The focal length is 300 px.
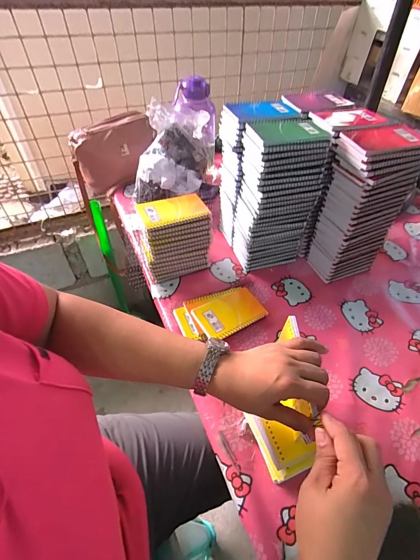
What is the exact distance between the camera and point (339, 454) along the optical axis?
0.782ft

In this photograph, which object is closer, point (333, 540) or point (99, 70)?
point (333, 540)

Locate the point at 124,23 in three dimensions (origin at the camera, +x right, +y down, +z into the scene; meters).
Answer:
(-0.206, -0.623, 0.826)

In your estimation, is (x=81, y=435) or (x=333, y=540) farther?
(x=81, y=435)

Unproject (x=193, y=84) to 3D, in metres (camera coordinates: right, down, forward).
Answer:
(-0.038, -0.513, 0.866)

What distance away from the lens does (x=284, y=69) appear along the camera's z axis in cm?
110.4

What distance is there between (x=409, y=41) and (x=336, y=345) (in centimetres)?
101.9

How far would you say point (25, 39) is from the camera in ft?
2.574

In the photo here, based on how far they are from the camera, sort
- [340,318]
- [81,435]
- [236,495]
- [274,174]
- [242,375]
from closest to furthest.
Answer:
[81,435]
[242,375]
[236,495]
[274,174]
[340,318]

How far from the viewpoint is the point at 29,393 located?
0.229 m

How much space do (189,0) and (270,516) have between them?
114.3cm

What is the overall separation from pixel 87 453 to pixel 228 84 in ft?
3.762

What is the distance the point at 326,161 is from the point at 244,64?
681 millimetres

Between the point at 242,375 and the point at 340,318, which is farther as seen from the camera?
the point at 340,318

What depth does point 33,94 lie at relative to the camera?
2.790 feet

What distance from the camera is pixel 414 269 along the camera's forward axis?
0.697 metres

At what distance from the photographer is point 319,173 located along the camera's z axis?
1.878 feet

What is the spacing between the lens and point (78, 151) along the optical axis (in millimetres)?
878

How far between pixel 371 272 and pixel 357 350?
0.230m

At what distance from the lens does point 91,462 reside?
0.240m

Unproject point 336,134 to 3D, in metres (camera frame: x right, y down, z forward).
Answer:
(0.229, -0.257, 0.556)

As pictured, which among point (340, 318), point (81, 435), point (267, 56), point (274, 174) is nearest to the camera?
point (81, 435)

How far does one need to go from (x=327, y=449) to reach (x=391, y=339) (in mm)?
400
